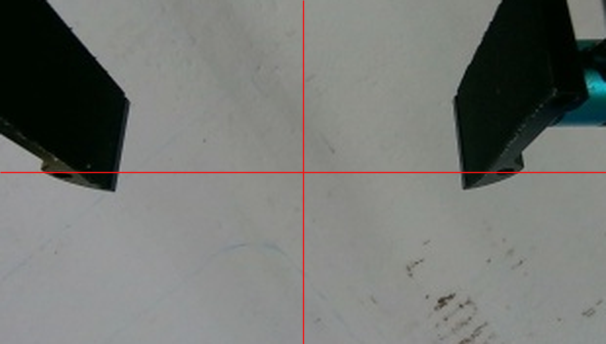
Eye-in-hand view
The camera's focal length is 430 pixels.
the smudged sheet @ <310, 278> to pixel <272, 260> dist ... 0.027 m.
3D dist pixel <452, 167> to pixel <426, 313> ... 0.100 m.
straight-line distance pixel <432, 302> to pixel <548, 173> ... 0.112 m.
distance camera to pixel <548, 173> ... 0.259 m.
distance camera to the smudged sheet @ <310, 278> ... 0.274 m.
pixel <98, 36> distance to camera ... 0.255 m.
